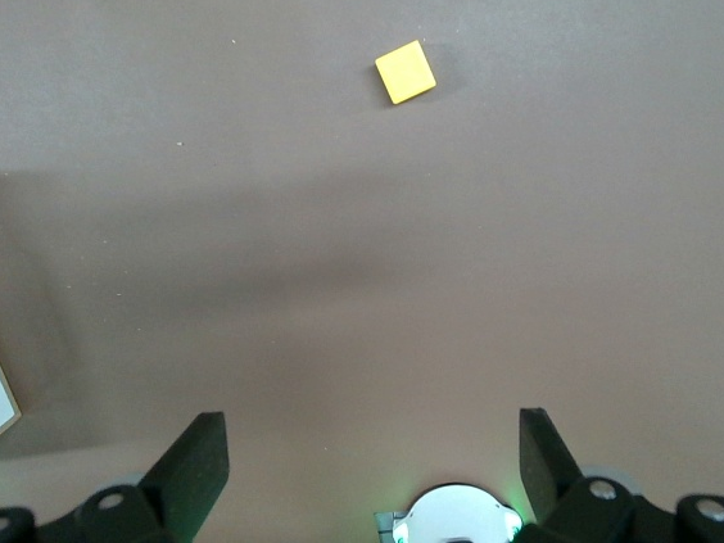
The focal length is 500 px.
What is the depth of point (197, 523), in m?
0.126
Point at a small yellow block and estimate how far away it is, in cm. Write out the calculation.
Pixel: (405, 68)
Opposite edges: (383, 82), (427, 63)
Size in pixels = √((427 − 383)² + (82 − 63)²) = 48 px
True size ≈ 4.9 cm
Depth = focal length × true size ÷ size in pixels = 500 × 4.9 ÷ 48 = 51.0 cm
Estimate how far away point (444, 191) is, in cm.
59.7
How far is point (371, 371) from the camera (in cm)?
66.5
